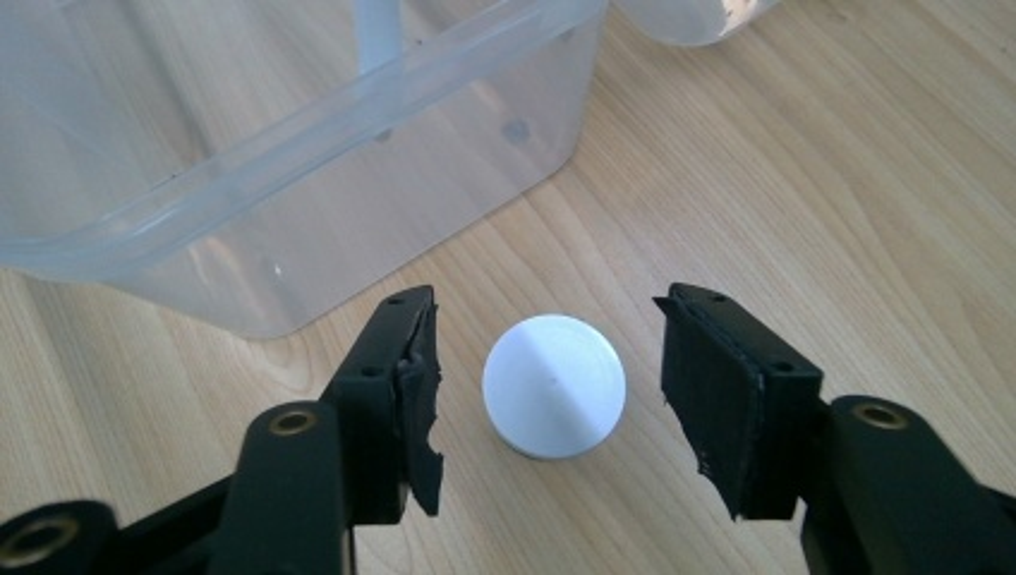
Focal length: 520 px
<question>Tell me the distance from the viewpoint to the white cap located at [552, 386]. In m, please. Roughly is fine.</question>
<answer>approximately 0.14m</answer>
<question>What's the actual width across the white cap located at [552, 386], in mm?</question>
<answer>approximately 40mm</answer>
